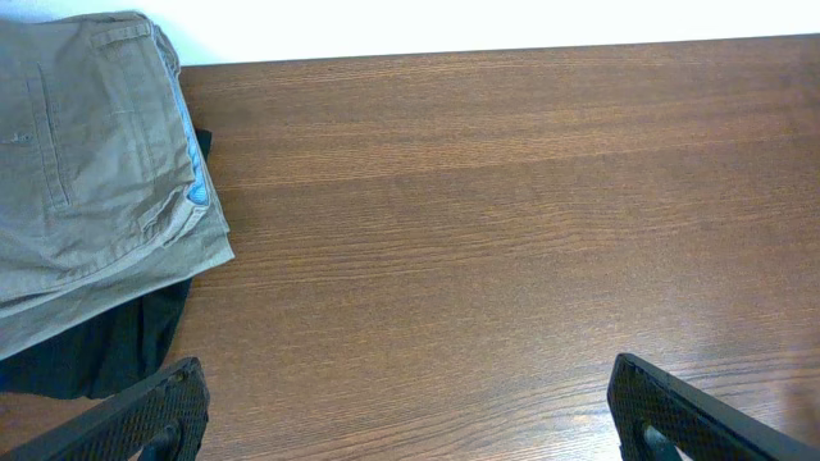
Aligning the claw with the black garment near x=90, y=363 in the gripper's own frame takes 265 millimeters left and 175 millimeters down.
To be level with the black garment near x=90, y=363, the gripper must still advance 186 millimeters.
